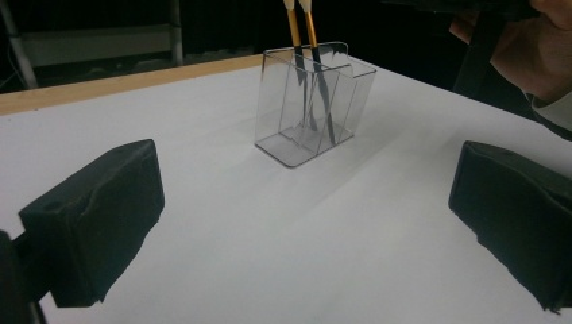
Question: quick q: the surface at (476,212) farther from cam than the surface at (139,83)? (Y/N)
Answer: N

Question: How far is the surface at (244,49) from where the picture was taken in inches? No need to be exact. Use a full sentence.
Answer: From where the picture was taken, the surface at (244,49) is about 111 inches away.

Question: What's the z-distance of the surface at (394,39) from the camera in inches? No need to be exact. Use a full sentence.
Answer: The distance from the camera to the surface at (394,39) is 45 inches.

Question: Depth estimate for the surface at (358,83), please. In inches, please. No need to be exact. Use a full sentence.
Answer: From where the picture was taken, the surface at (358,83) is about 12 inches away.

Question: Of the two, the surface at (567,162) and the surface at (518,212), which is closest to the camera? Use a full sentence.
Answer: Between the surface at (567,162) and the surface at (518,212), the one that comes first in depth is the surface at (518,212).

